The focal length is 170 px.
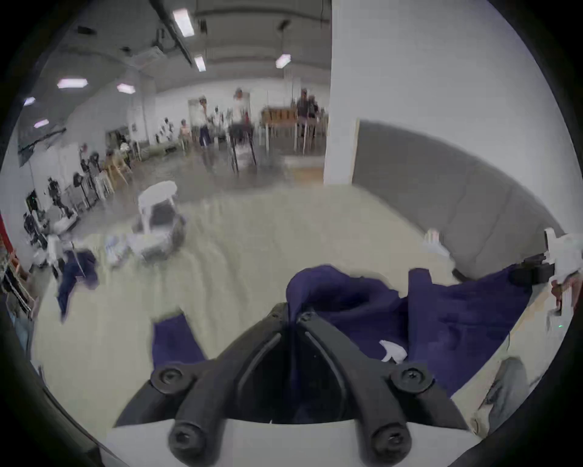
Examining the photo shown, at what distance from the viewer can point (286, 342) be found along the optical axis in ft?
0.28

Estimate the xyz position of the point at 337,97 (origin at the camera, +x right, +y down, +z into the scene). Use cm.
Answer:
(32.3, -97.8, 95.6)

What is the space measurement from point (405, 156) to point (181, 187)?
9.387ft

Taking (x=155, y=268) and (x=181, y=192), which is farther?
(x=181, y=192)

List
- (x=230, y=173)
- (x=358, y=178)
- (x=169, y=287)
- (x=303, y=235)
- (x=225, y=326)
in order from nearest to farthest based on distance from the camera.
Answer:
(x=225, y=326) < (x=169, y=287) < (x=303, y=235) < (x=358, y=178) < (x=230, y=173)

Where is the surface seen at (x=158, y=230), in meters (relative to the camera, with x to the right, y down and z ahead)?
(-0.430, -0.010, 0.448)

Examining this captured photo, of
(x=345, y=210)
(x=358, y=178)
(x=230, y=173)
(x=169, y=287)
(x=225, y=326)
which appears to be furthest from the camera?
(x=230, y=173)

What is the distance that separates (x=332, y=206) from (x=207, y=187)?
2160 millimetres

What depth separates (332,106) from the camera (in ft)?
3.40

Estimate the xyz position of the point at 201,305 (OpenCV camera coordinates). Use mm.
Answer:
(-213, 168, 348)

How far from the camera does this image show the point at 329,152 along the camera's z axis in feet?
4.11

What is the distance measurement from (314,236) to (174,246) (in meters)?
0.48

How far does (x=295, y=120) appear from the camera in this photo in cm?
339.0

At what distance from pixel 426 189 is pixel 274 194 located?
2.204ft

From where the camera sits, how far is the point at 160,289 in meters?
0.36

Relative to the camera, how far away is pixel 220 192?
2096 millimetres

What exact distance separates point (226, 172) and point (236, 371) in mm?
3156

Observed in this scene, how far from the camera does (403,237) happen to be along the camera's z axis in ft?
1.91

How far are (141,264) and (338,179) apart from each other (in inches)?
49.20

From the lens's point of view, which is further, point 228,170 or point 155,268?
point 228,170

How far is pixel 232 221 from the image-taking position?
626 millimetres

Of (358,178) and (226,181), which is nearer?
(358,178)

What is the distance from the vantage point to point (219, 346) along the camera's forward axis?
281 millimetres
